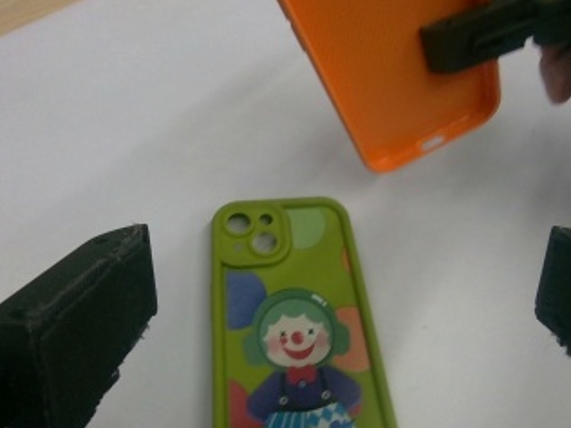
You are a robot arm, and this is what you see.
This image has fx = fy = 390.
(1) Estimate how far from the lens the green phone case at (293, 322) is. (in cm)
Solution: Approximately 18.4 centimetres.
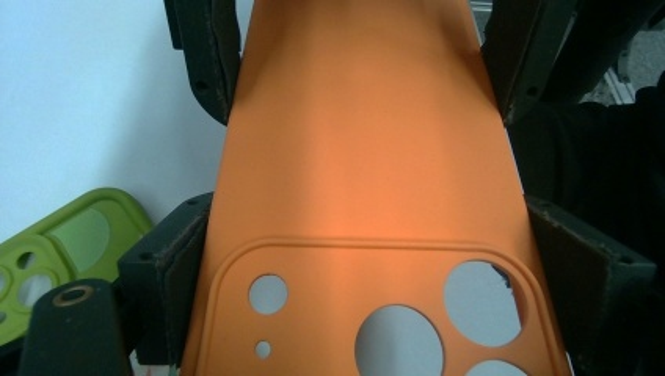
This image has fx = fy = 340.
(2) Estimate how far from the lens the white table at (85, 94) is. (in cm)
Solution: Approximately 19.4 centimetres.
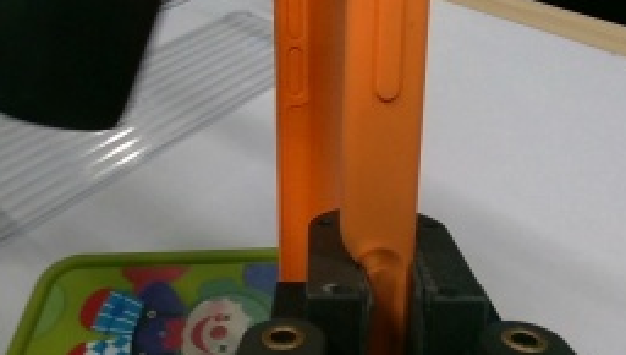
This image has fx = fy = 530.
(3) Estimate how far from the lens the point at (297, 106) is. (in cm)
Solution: Approximately 12.6 centimetres.
